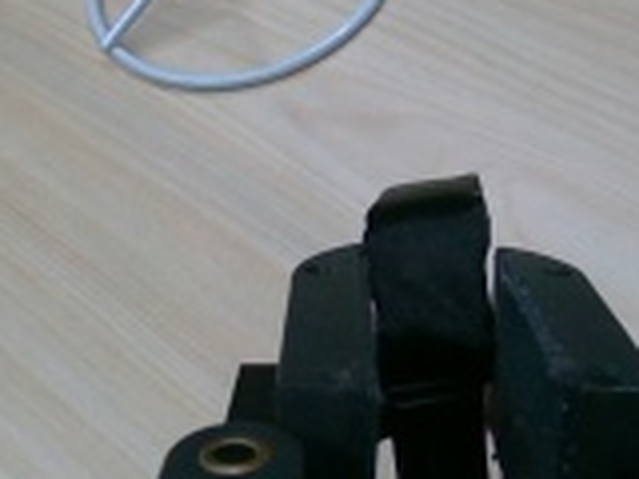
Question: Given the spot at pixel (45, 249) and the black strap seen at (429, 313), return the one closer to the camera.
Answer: the black strap seen at (429, 313)

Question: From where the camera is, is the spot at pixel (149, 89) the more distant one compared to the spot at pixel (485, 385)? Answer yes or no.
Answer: yes

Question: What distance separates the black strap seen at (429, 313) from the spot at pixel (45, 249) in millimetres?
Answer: around 251 mm

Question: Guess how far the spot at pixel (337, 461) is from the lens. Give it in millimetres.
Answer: around 77 mm

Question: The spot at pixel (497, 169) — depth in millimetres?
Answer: around 302 mm

